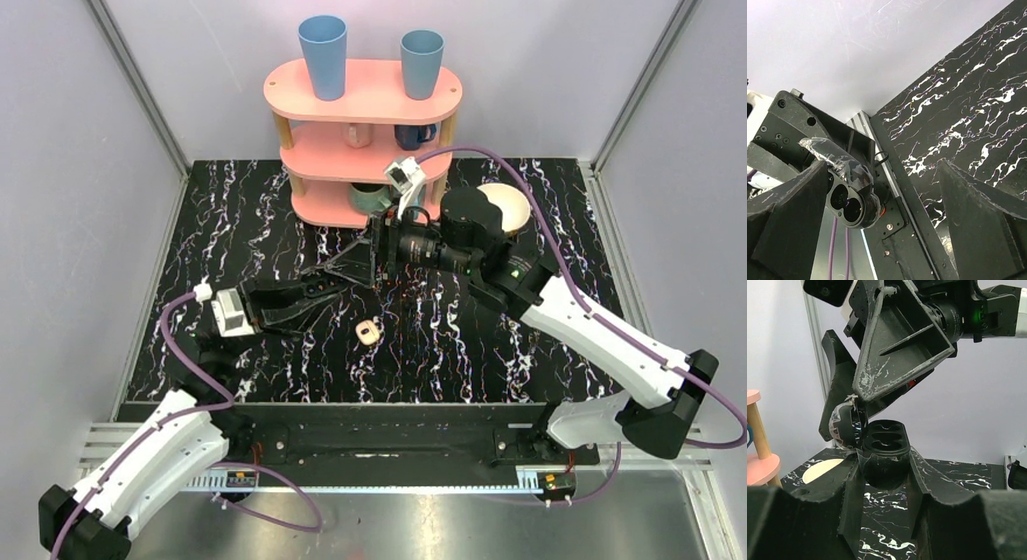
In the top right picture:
Lateral shift needed to align the end effector with the case at [848, 198] in m? Tell me briefly. Answer: About 0.022 m to the left, I think.
